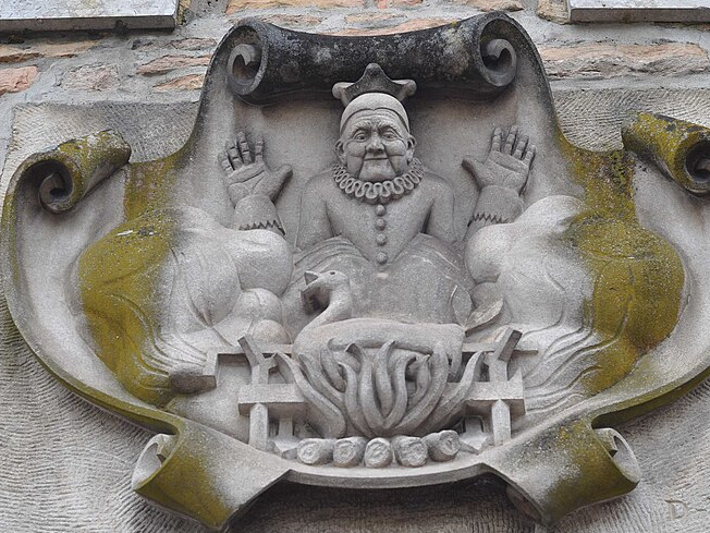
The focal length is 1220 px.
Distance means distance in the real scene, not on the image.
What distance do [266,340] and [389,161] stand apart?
70 centimetres

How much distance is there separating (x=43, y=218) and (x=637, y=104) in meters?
1.87

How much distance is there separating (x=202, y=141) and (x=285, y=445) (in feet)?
3.91

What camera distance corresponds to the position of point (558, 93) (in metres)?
3.92

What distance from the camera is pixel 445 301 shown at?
128 inches

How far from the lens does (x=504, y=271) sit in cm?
322

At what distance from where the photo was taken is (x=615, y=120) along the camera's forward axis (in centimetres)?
384

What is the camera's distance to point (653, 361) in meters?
3.06

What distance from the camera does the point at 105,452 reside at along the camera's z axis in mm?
3026

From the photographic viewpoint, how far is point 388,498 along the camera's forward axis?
2.85 metres

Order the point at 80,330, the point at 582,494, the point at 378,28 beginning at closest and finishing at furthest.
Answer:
the point at 582,494, the point at 80,330, the point at 378,28

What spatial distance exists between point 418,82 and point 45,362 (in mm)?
1402

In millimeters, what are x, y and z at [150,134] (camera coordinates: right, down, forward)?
(-645, -416, 3876)

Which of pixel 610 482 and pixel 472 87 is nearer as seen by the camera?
pixel 610 482

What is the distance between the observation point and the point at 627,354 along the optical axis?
303 centimetres

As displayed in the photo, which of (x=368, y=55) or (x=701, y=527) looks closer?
(x=701, y=527)

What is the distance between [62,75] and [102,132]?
719 millimetres

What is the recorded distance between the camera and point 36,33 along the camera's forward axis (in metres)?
4.32

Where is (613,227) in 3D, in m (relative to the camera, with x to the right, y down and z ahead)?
(0.69, -0.11, 3.27)

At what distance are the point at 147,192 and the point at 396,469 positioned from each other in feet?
4.13

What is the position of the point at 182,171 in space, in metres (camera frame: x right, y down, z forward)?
(-0.51, -0.28, 3.61)

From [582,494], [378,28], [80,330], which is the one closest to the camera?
[582,494]
